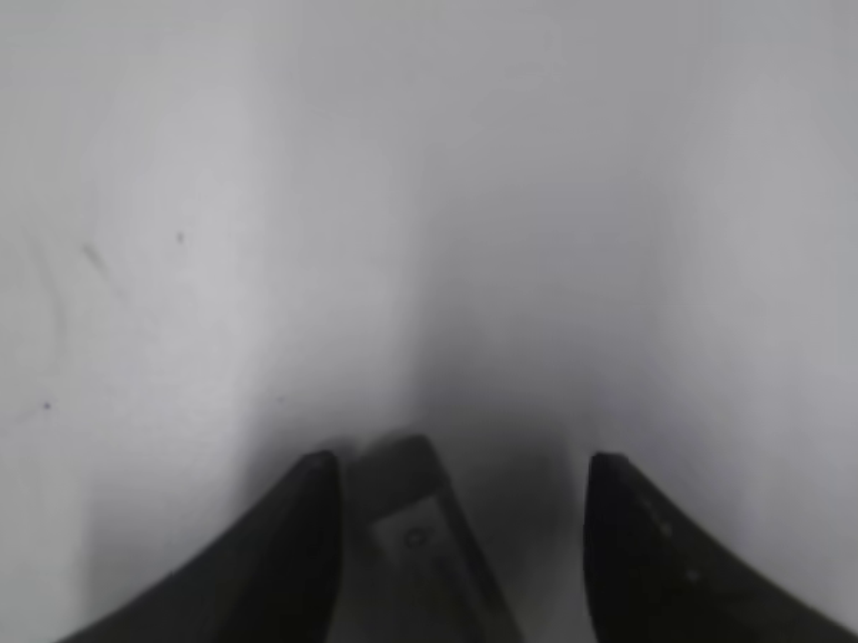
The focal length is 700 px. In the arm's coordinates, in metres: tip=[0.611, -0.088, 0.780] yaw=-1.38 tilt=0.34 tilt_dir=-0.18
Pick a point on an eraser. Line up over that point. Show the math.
Eraser: at (419, 532)
Where the gripper would land: (462, 524)
Offset right in the image ≈ -0.007 m
Offset up in the image ≈ -0.001 m
Image right, in the arm's axes = (cos(yaw), sin(yaw)) = (cos(-1.38), sin(-1.38)) = (0.190, -0.982)
Image up, in the arm's axes = (-sin(yaw), cos(yaw)) = (0.982, 0.190)
Move = offset right × image right + offset up × image up = -0.007 × (0.190, -0.982) + (-0.001) × (0.982, 0.190) = (-0.002, 0.007) m
New position = tip + move = (0.611, -0.088) + (-0.002, 0.007) = (0.609, -0.081) m
Length of the move = √((-0.002)² + 0.007²) = 0.007 m
Lined up before moving (within 0.02 m)? 0.007 < 0.02, so yes
